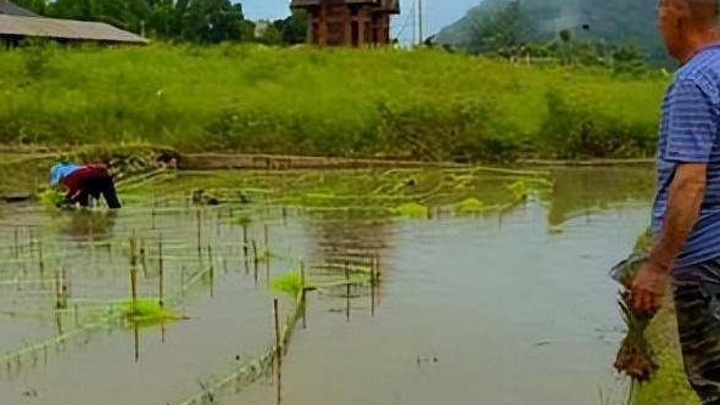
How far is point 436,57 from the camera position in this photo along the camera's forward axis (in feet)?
92.8

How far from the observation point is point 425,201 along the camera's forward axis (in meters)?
14.7

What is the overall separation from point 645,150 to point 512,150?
1970 mm

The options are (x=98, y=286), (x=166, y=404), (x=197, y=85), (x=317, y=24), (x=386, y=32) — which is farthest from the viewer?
(x=386, y=32)

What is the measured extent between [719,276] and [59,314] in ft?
15.9

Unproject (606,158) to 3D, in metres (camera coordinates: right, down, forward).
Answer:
(3.70, -0.65, 19.58)

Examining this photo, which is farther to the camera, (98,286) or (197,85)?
(197,85)

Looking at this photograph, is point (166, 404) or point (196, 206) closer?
point (166, 404)

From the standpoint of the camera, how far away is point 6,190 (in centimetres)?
1506

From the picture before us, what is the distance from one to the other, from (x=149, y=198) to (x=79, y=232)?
10.6 feet

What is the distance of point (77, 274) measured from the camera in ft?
30.0

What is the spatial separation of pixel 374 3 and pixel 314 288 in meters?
28.8

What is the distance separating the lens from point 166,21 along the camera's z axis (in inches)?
1801

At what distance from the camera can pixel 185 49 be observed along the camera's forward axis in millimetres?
29319

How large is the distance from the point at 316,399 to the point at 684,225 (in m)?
2.59

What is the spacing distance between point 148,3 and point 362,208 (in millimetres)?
34956

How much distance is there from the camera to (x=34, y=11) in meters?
46.9

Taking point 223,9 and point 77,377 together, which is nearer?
point 77,377

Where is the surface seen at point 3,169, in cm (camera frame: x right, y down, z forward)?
(-440, -42, 1520)

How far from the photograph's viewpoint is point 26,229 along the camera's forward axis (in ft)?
39.2

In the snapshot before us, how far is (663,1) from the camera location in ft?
12.3

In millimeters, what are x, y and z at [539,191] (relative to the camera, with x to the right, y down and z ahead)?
(2149, -124, 15546)

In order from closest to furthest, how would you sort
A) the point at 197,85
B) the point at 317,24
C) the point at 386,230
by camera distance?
the point at 386,230 → the point at 197,85 → the point at 317,24
